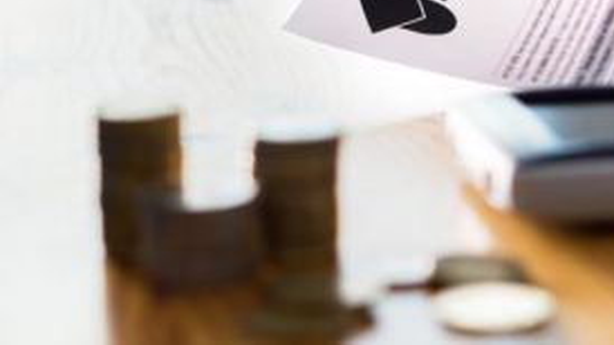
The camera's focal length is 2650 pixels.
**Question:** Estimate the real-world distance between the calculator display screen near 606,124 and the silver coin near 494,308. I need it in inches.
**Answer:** 4.0

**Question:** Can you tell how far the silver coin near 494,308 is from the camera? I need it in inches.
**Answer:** 21.1

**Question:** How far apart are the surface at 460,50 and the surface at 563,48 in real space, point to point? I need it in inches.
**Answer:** 1.2

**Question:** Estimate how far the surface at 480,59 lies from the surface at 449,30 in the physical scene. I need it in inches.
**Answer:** 0.5

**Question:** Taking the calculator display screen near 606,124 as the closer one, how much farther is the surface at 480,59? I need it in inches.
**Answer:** 4.6

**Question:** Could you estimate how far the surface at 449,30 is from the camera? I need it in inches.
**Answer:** 29.5

